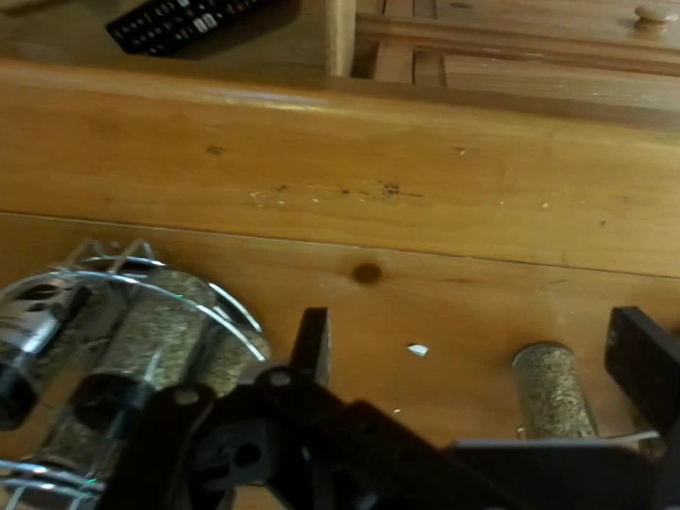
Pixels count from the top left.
From the viewpoint of this photo, the point at 179,460 is 91 mm away.
From the viewpoint of this photo, the point at 486,174 is 262 mm away.
From the viewpoint of this photo, the point at 105,381 is 254 mm away.
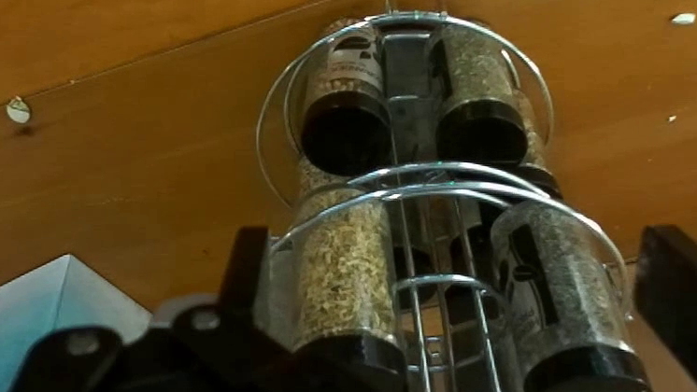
From the viewpoint of this photo, the point at 106,134 is 451 mm away.
From the viewpoint of this photo, the point at 526,150 is 324 mm away.
From the viewpoint of this photo, the point at 533,160 is 344 mm away.
